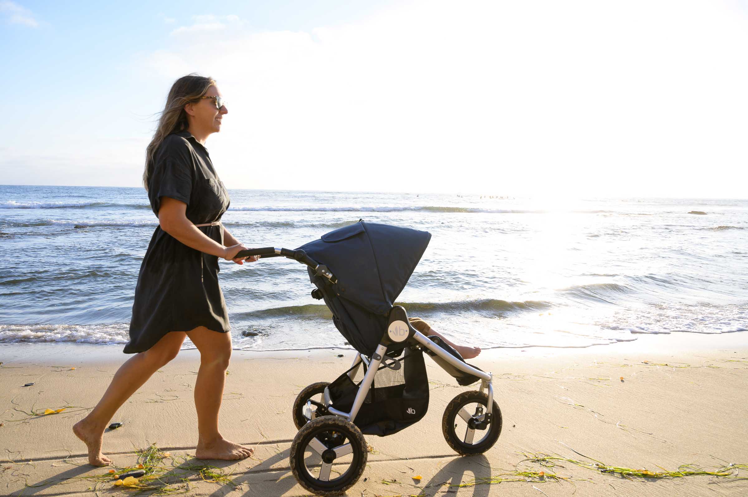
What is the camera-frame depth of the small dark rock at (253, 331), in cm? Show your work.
Edges: (241, 333), (269, 332)
Real size across the line of sight ≈ 30.7 cm
Size in pixels = √((269 − 241)² + (333 − 332)²) = 28 px
Focal length ≈ 480 px
Depth = focal length × real size ÷ size in pixels = 480 × 30.7 ÷ 28 = 526.3 cm
